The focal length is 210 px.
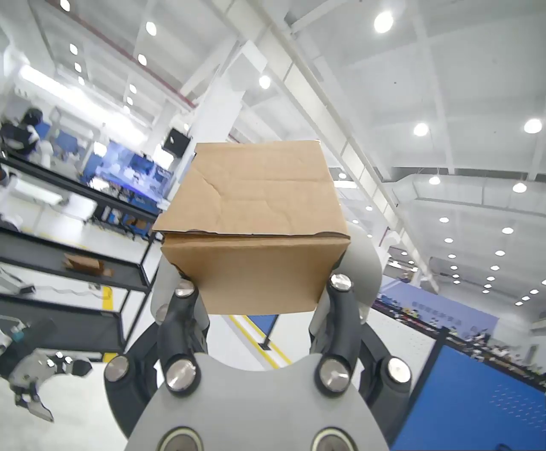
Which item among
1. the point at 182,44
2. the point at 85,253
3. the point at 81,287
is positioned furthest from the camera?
the point at 182,44

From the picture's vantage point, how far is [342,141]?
4504mm

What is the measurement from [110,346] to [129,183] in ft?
11.859

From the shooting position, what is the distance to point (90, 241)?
336.5 centimetres

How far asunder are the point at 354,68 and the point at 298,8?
143.4 centimetres

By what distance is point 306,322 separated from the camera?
2258 mm

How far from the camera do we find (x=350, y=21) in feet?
10.212

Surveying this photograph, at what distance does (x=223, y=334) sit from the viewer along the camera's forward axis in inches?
99.68

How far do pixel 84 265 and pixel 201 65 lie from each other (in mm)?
4904

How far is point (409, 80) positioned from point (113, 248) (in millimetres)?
6044

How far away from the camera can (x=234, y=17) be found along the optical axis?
2892mm

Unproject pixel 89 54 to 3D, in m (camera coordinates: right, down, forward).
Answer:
(-3.918, -3.953, 4.278)

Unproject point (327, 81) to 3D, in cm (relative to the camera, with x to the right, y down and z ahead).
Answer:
(133.4, -310.7, 422.1)

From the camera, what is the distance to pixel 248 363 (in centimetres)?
220.2

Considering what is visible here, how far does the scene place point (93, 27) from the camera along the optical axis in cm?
397.3

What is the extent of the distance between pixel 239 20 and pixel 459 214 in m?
7.094

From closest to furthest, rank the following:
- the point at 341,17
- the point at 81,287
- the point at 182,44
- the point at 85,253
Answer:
1. the point at 85,253
2. the point at 81,287
3. the point at 341,17
4. the point at 182,44

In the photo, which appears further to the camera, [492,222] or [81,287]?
[492,222]

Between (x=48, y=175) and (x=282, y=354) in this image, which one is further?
(x=282, y=354)

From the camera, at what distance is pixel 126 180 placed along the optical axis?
387.2 cm

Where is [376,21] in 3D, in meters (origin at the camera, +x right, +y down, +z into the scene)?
(1.775, -3.291, 2.956)

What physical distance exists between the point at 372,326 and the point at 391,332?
0.499 ft

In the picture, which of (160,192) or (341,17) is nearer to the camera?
(341,17)
